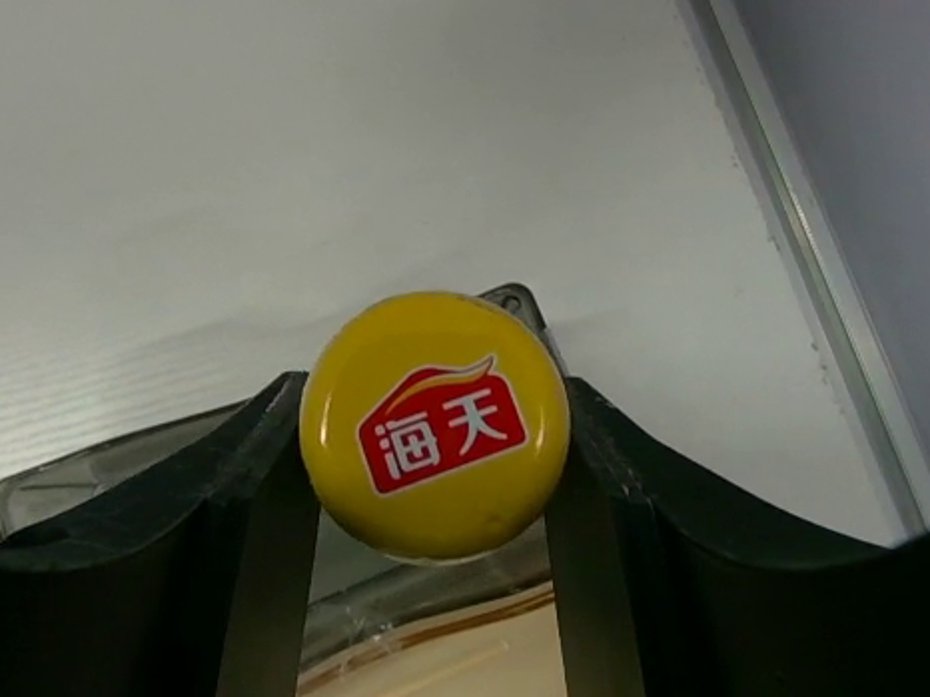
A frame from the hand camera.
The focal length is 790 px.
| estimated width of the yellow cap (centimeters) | 3.3 |
